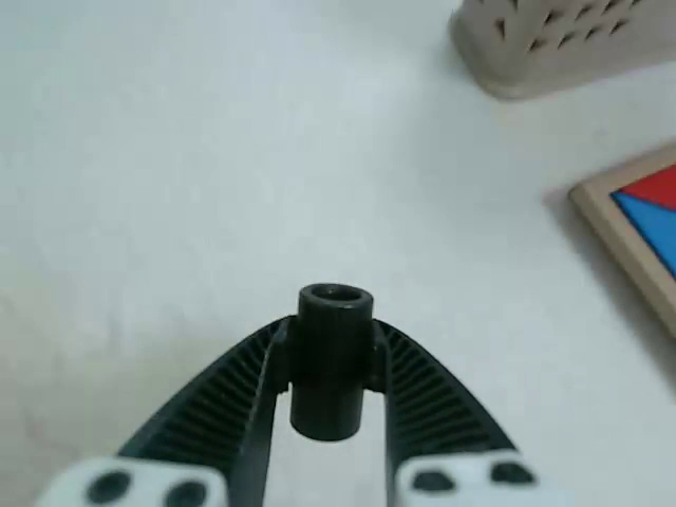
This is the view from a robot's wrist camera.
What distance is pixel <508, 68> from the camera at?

0.239 m.

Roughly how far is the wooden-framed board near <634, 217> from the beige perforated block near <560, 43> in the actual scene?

0.089 m.

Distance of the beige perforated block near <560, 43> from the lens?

0.228 m.

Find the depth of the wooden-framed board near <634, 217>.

0.214 m.

